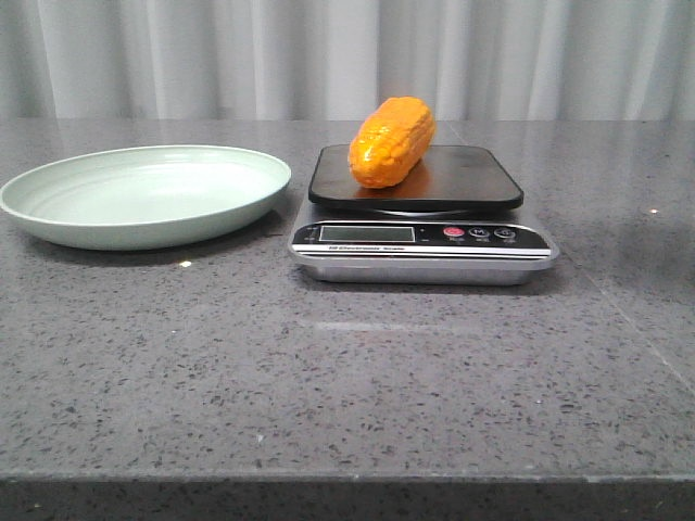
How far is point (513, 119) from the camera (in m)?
0.823
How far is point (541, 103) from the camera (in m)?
0.752
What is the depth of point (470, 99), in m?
0.800
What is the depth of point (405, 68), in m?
0.814
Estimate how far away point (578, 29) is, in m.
0.790
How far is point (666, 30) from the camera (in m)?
0.717
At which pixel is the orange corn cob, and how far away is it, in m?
(389, 144), 0.317 m
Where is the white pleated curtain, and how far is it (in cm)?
(61, 60), 73.6 cm
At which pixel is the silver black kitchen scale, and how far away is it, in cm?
(349, 232), 32.2 cm
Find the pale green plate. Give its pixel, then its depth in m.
(90, 201), 0.425 m
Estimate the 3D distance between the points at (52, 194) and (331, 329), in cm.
26.3
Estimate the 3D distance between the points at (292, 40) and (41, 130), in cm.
42.8
